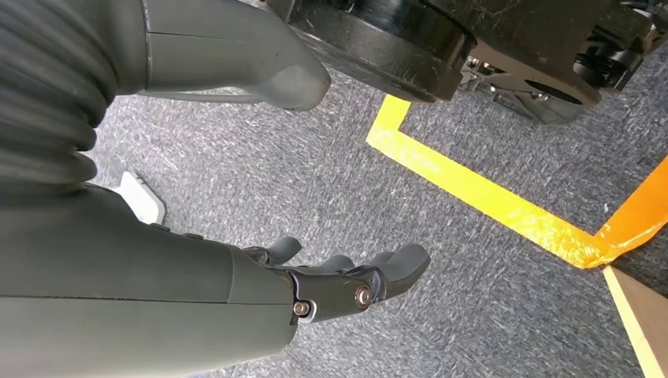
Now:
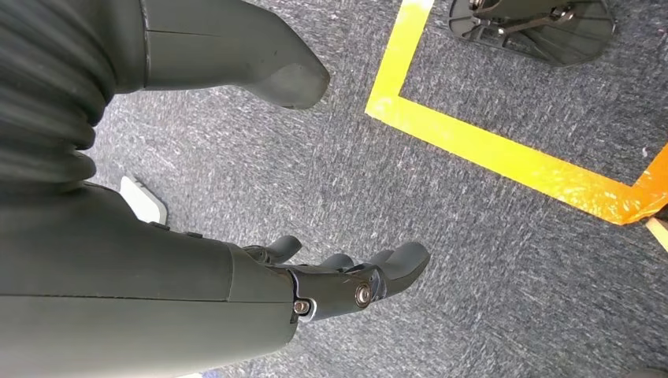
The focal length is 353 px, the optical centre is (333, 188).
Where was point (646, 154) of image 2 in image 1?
[607, 209]
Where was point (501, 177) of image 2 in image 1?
[483, 215]
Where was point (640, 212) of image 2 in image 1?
[599, 259]
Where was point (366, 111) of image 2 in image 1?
[367, 140]
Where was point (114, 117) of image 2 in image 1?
[121, 113]
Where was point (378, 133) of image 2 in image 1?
[376, 161]
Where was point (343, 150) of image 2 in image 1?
[342, 172]
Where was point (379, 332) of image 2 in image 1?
[359, 345]
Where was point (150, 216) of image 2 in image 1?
[147, 214]
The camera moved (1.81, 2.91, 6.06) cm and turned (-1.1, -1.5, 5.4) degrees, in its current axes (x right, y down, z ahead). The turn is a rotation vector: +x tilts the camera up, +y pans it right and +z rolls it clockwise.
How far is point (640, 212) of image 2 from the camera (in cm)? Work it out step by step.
Match in image 1: (599, 259)
Lens distortion: small
Without the rotation = (599, 259) rotated by (1.1, 1.5, -5.4) degrees = (618, 227)
Disparity in x = 618 - 640 = -22 px
Pixels from centre = 618 - 333 = 285 px
Depth = (focal length · move right - pixels from centre · move ahead) / disparity = (353 · 1.81 - 285 · 6.06) / (-22) = (638.93 - 1727.1) / (-22) = -1088.17 / (-22) = 49.5 cm
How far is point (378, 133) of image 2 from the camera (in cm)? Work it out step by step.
Match in image 1: (376, 161)
Lens distortion: small
Without the rotation = (376, 161) rotated by (1.1, 1.5, -5.4) degrees = (382, 150)
Disparity in y = 150 - 133 = 17 px
Pixels from centre = 150 - 188 = -38 px
Depth = (focal length · move down - pixels from centre · move ahead) / disparity = (353 · 2.91 - (-38) · 6.06) / 17 = (1027.23 - (-230.28)) / 17 = 1257.51 / 17 = 74.0 cm
